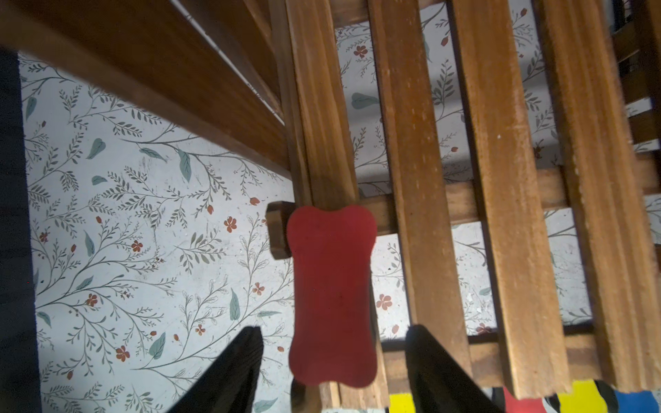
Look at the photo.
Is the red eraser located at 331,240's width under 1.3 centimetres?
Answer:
Nope.
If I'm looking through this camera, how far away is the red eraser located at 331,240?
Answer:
9.5 centimetres.
